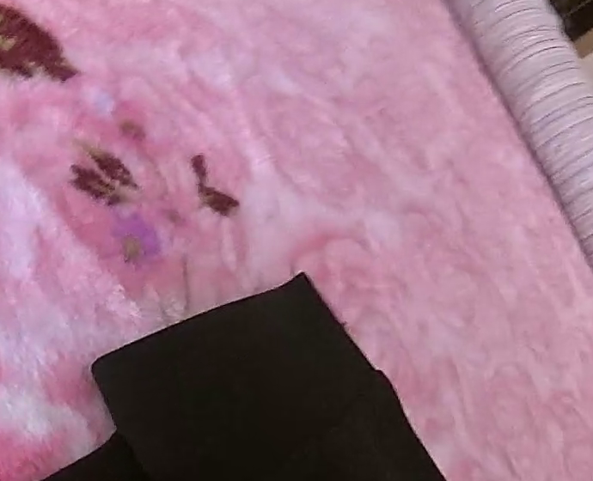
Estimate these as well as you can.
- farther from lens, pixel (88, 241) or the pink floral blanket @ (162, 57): The pink floral blanket @ (162, 57)
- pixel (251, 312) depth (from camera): 207 mm
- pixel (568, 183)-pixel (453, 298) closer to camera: Pixel (453, 298)
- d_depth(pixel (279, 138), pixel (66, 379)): 164 mm
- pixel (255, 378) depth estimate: 191 mm
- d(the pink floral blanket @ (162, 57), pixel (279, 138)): 73 mm
